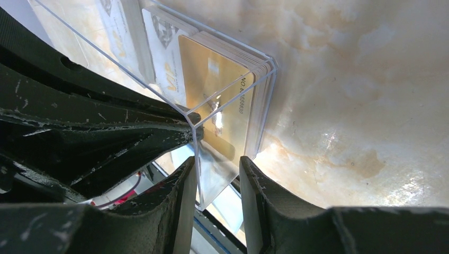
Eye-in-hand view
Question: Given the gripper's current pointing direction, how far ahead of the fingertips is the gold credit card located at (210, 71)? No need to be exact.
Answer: 3 centimetres

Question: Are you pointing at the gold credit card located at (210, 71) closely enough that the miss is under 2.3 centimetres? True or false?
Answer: false

